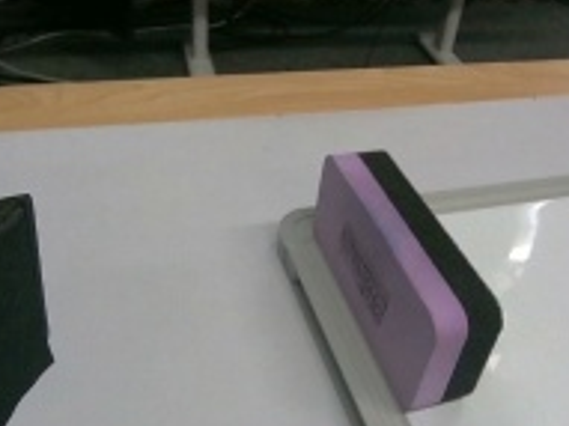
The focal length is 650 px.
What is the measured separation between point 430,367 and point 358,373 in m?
0.038

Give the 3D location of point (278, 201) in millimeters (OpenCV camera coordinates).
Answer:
(-3, -7, 351)

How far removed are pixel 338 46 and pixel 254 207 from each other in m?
1.726

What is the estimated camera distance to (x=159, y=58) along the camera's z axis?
184.9 centimetres

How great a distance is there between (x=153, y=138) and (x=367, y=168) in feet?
0.534

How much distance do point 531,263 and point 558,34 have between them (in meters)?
2.177

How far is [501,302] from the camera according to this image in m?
0.293

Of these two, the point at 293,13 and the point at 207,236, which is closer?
the point at 207,236

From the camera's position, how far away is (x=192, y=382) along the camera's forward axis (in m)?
0.256

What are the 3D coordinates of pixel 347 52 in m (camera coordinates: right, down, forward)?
(0.193, -0.494, 1.964)

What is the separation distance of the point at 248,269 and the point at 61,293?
0.085 meters

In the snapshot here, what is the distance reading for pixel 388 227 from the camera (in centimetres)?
24.7

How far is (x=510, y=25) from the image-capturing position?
7.346ft

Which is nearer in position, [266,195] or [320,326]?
[320,326]

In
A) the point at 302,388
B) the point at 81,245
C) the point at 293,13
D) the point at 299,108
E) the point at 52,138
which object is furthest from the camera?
the point at 293,13

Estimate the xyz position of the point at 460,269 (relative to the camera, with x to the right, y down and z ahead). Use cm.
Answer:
(6.3, 2.0, 23.2)

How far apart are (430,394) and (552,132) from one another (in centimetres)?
26.7

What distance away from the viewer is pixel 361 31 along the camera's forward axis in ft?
6.880

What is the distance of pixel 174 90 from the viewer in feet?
1.570

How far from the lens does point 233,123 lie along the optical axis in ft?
1.345

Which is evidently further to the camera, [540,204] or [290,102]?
[290,102]

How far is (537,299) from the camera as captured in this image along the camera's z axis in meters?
0.296

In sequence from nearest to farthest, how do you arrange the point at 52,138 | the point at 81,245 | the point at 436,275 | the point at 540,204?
the point at 436,275 → the point at 81,245 → the point at 540,204 → the point at 52,138
